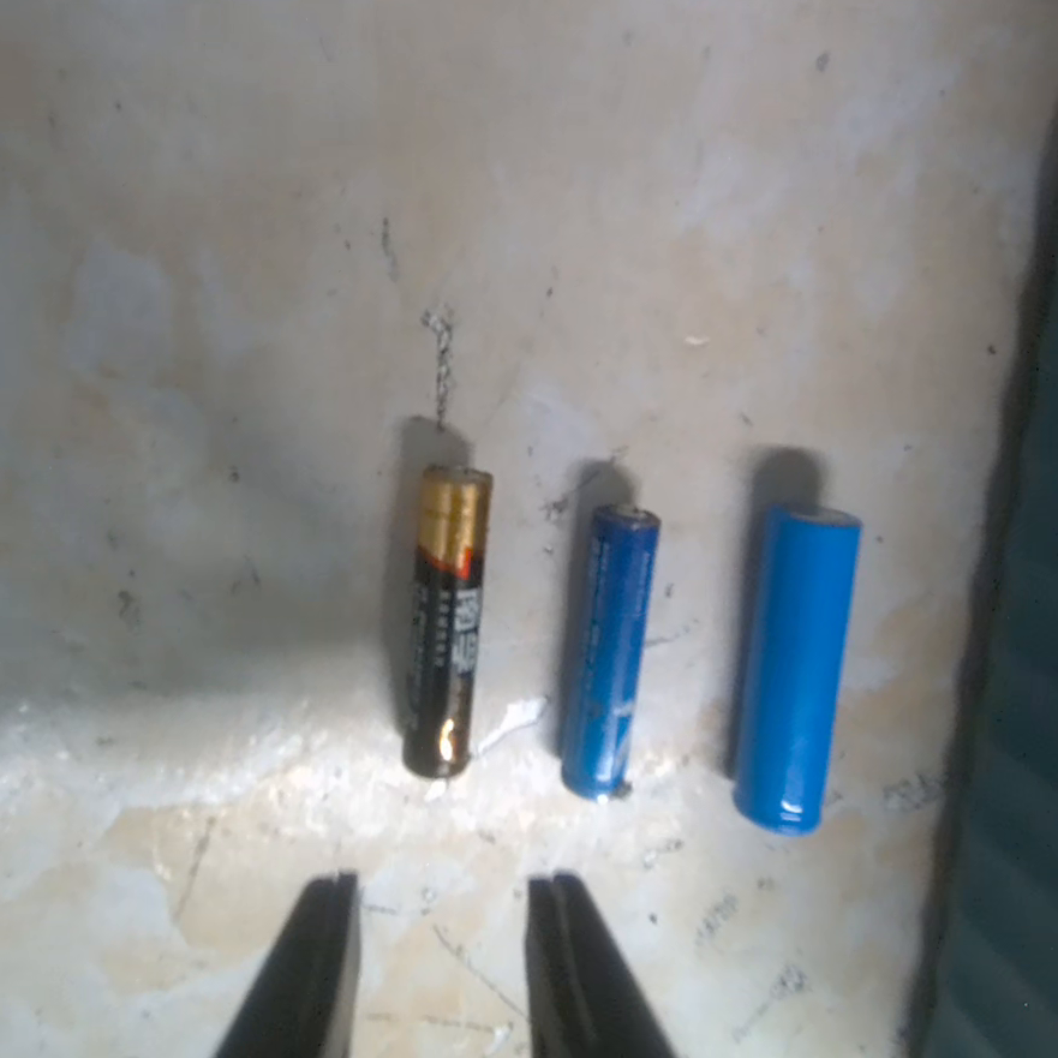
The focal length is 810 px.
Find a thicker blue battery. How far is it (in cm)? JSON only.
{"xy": [793, 677], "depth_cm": 12.5}
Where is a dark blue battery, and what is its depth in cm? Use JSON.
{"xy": [625, 532], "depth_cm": 11.9}
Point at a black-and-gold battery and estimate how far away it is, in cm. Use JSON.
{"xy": [456, 492], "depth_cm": 11.2}
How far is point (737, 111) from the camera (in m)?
0.12
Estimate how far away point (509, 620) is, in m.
0.13
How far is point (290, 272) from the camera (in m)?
0.11
